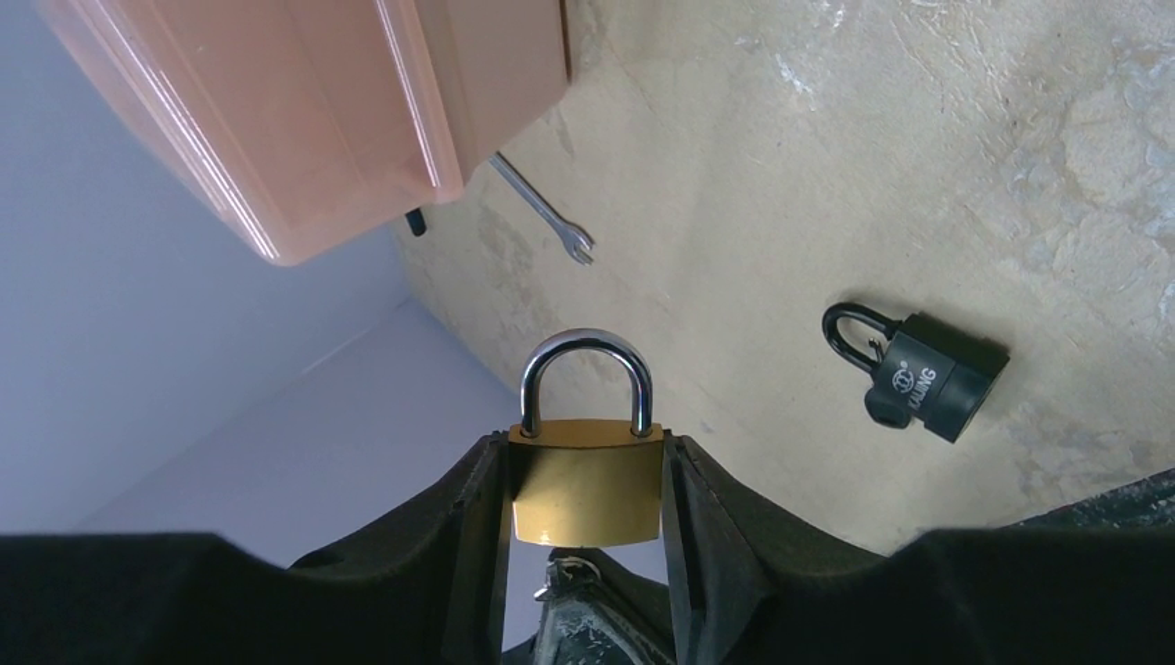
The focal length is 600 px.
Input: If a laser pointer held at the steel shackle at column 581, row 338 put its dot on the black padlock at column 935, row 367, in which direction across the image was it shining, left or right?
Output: right
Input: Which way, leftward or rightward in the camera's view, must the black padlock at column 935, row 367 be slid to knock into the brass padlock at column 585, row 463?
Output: leftward
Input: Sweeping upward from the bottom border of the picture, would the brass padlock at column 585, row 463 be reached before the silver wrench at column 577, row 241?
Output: yes
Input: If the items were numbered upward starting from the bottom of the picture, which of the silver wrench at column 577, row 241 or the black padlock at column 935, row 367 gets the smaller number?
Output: the black padlock
